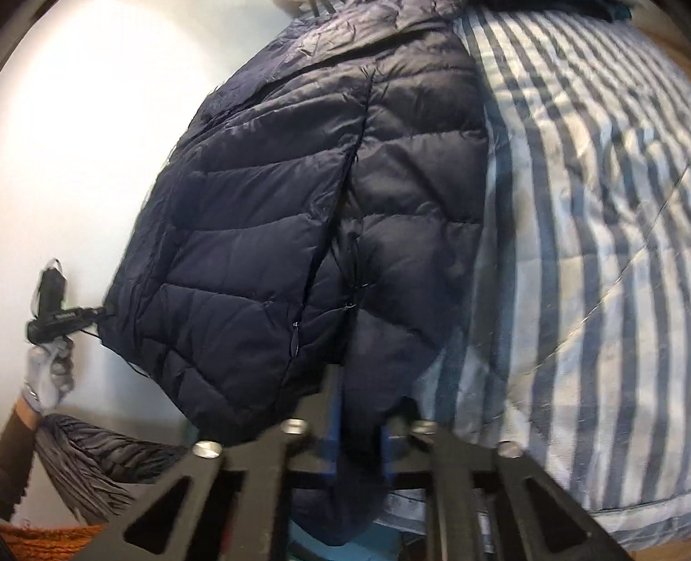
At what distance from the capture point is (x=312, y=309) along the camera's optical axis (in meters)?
0.134

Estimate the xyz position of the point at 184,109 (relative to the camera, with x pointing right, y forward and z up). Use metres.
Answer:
(-0.446, 0.589, 0.480)

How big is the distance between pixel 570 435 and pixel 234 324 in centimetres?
18.0

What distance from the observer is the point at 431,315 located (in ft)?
0.352

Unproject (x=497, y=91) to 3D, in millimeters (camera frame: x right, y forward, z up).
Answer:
(110, 152, 141)

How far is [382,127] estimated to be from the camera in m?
0.162

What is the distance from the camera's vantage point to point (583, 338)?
0.278 ft

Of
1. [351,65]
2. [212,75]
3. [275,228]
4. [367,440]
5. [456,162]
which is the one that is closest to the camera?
[367,440]

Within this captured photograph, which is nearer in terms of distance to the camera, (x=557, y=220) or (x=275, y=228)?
(x=557, y=220)

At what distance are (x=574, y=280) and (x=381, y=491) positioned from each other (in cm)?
12.5

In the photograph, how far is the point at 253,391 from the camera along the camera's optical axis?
0.135 m

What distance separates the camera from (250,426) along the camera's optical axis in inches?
5.20

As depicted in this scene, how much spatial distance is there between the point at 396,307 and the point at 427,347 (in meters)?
0.020

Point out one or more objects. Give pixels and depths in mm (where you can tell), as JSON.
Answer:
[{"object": "navy quilted puffer jacket", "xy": [283, 232], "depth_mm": 161}, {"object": "orange rug", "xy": [30, 544]}, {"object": "bed", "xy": [573, 286], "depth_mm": 94}, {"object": "blue-and-white striped quilt", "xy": [604, 209]}]

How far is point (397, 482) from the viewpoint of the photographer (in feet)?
0.205

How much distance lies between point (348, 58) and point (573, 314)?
11.91 inches

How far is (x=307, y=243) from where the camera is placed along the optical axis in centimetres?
14.8

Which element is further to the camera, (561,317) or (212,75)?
(212,75)
